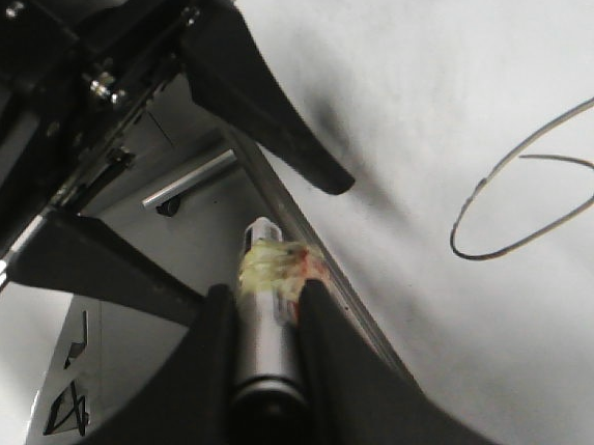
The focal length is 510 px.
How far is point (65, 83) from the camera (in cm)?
14.2
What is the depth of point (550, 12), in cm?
18.8
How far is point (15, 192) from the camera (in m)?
0.148
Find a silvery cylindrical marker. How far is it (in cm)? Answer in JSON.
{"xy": [270, 408], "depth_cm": 8.3}
